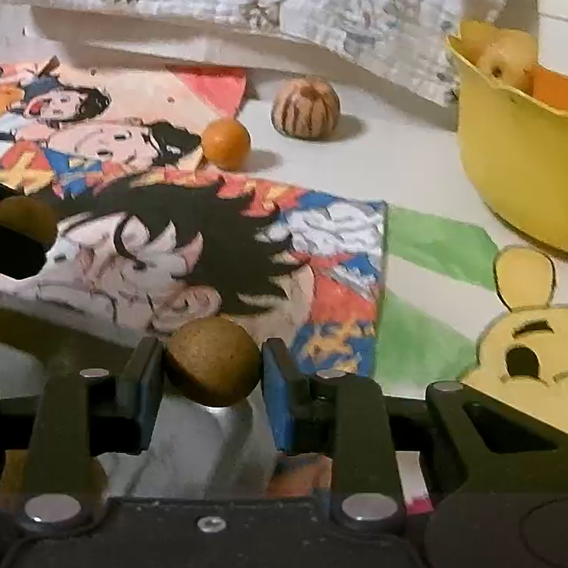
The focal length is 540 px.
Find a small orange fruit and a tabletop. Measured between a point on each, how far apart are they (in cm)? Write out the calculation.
Small orange fruit: at (227, 142), depth ≈ 35.4 cm
Tabletop: at (408, 165), depth ≈ 37.5 cm
Gap in the image plane ≈ 13.4 cm
Depth gap = 37.5 − 35.4 = 2.1 cm
Total distance = √(gap in the image plane² + depth gap²) = √(13.4² + 2.1²) = 13.6 cm
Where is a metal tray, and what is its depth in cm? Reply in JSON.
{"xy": [220, 432], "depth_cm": 18.5}
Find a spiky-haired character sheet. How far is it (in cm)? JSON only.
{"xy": [206, 244], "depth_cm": 29.0}
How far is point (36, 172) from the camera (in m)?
0.36
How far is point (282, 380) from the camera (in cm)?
10.8
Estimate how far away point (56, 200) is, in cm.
33.0
